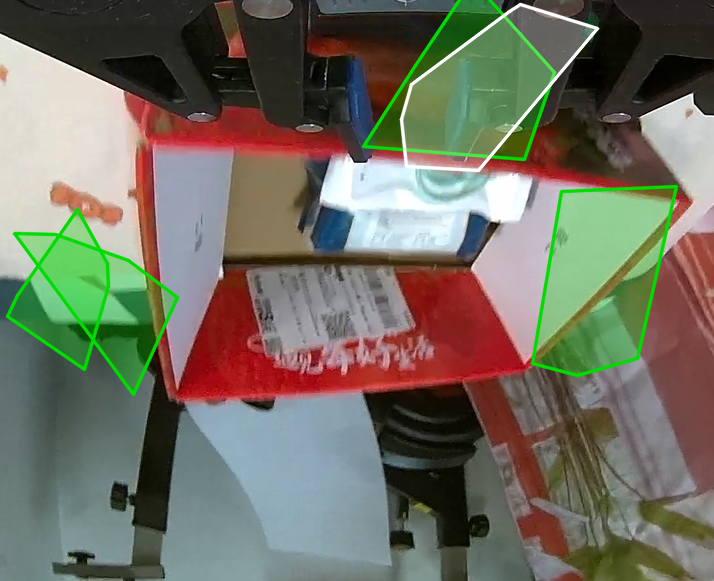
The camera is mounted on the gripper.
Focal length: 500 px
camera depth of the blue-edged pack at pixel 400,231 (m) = 0.335
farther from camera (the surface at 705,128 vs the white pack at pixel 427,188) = surface at 705,128
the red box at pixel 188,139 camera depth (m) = 0.157
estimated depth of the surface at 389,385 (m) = 0.376
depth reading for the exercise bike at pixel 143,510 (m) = 0.727
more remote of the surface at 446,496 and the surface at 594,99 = surface at 446,496
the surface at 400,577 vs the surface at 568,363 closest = surface at 568,363
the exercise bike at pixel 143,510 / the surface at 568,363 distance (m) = 0.747
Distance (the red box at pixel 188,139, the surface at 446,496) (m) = 0.919
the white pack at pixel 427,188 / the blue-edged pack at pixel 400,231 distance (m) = 0.035
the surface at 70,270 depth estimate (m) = 0.376
